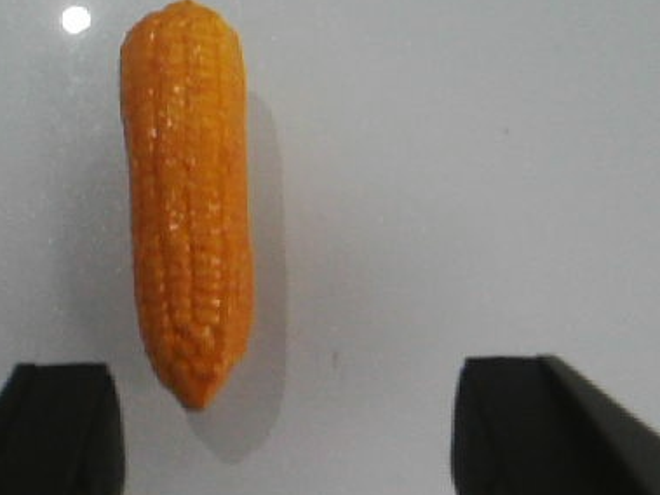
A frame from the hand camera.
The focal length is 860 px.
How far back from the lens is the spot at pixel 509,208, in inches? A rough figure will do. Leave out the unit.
13
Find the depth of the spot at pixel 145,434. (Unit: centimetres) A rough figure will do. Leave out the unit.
30
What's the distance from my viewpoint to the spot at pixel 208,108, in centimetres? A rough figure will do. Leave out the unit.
28
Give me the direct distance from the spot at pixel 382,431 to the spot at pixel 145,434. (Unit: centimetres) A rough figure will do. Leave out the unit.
8
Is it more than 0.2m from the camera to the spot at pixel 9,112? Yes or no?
yes
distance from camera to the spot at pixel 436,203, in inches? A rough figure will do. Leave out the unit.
13
